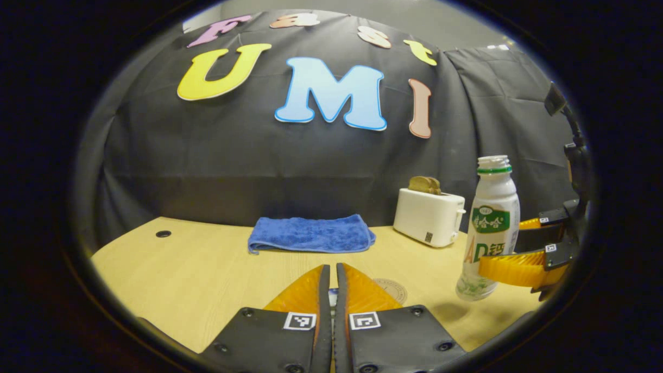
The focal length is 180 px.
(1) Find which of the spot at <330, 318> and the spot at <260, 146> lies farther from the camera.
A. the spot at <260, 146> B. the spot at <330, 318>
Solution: A.
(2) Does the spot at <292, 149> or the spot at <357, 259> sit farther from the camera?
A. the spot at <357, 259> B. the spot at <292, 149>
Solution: B.
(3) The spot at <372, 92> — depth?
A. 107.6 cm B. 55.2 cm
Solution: B.
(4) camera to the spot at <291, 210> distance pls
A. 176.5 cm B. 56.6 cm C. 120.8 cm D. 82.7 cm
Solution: B.
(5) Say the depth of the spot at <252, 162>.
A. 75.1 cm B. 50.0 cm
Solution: B.
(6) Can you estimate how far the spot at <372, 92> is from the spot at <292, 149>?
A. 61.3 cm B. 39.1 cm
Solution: B.
